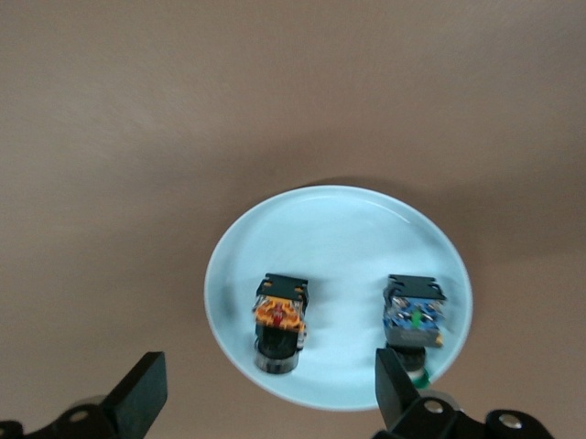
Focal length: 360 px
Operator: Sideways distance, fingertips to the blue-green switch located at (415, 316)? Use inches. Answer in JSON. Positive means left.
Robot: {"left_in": -3.4}
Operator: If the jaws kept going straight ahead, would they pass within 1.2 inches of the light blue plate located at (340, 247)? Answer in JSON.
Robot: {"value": false}
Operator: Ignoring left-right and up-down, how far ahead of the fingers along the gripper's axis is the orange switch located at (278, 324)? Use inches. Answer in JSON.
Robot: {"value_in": 3.1}
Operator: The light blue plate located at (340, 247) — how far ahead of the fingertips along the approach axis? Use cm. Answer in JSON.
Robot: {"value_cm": 8.6}
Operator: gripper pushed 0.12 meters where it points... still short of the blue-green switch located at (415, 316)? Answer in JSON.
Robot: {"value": false}
